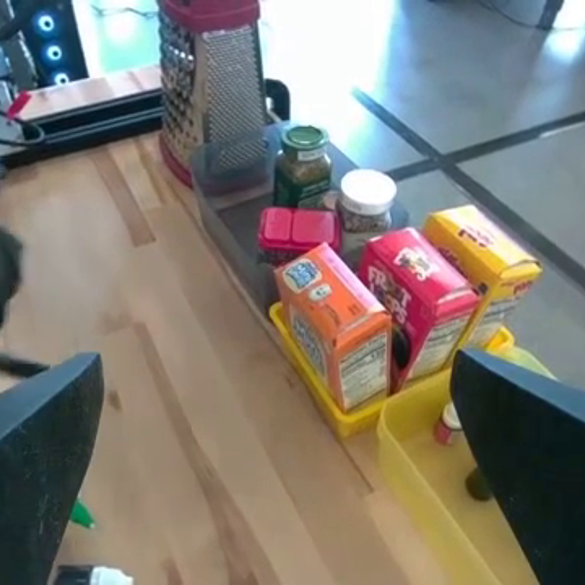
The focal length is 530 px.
The depth at the yellow box at x=498, y=267 is 33.7 centimeters.
Horizontally, the yellow box at x=498, y=267 is offset from the gripper to the right.
To line up with the jar at x=303, y=161, the gripper must shift right.
